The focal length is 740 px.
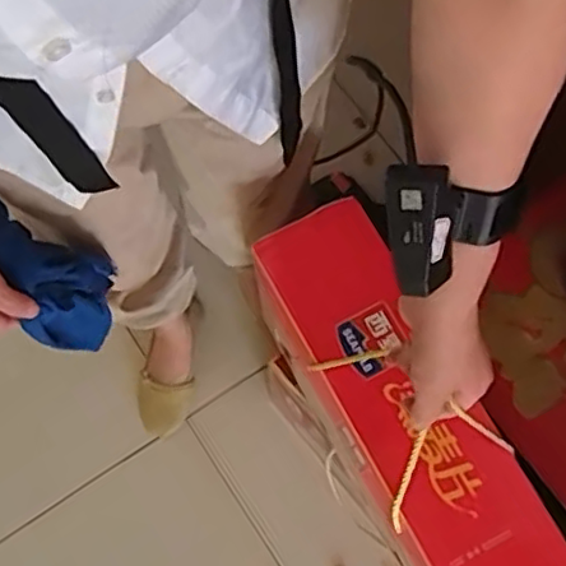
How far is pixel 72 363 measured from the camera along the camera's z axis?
137.8cm

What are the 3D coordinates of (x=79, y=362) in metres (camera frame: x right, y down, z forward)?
(-0.378, 0.148, 1.355)

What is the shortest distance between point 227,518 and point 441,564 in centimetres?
66.6

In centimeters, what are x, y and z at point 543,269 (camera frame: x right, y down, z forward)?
(26.9, -1.3, 77.8)

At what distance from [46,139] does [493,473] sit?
0.455 meters

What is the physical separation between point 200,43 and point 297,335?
1.063 feet

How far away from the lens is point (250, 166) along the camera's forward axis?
703mm

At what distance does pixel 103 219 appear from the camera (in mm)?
737

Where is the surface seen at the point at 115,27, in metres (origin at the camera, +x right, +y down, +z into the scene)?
(-0.068, -0.104, 0.303)

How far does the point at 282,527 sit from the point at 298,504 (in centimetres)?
4.7

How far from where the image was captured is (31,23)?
0.917ft

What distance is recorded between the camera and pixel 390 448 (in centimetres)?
65.3

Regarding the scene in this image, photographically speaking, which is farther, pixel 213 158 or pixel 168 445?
pixel 168 445

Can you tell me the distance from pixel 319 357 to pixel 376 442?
0.301ft

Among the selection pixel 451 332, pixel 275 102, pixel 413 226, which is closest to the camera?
pixel 413 226

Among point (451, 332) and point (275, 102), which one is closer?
point (451, 332)

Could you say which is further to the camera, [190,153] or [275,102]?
[190,153]

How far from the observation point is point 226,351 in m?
1.311

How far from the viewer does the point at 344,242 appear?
0.701m

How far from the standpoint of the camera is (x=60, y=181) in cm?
57.5

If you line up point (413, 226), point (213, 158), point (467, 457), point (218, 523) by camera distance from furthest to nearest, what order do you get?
point (218, 523) > point (213, 158) > point (467, 457) > point (413, 226)

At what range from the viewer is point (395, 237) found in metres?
0.411

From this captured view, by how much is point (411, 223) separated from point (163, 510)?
3.197ft
